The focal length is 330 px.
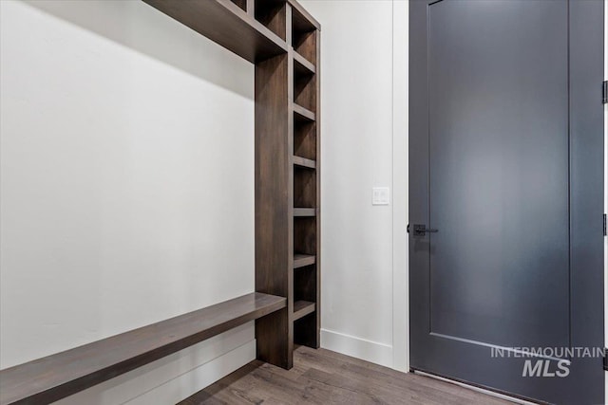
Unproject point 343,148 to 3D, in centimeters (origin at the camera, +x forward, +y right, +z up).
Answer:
(240, 29, 40)

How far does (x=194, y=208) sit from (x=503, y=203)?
174cm

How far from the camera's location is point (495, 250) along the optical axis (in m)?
1.84

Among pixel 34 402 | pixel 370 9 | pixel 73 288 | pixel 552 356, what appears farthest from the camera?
pixel 370 9

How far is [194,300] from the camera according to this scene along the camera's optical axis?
1848 mm

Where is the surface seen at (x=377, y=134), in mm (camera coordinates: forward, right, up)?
(2244, 507, 471)

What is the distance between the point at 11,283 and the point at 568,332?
249cm

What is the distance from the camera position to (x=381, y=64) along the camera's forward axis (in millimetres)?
2225

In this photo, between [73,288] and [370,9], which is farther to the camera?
[370,9]

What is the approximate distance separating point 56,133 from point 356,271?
1.88 meters

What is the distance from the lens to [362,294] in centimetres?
231

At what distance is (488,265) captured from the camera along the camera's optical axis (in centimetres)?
186

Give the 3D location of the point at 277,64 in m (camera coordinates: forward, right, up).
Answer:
(2.17, -0.17, 0.92)

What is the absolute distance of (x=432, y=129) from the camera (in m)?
2.03

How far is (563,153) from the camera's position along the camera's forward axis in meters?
1.68

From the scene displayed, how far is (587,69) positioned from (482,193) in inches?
30.2

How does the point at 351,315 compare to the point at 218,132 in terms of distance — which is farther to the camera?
the point at 351,315

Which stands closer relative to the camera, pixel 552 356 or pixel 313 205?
pixel 552 356

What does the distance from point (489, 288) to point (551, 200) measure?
1.89 feet

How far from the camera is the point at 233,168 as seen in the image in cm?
212

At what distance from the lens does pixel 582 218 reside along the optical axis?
1632 millimetres

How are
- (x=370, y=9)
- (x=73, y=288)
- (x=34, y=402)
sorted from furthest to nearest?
(x=370, y=9)
(x=73, y=288)
(x=34, y=402)

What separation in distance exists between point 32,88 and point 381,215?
75.8 inches
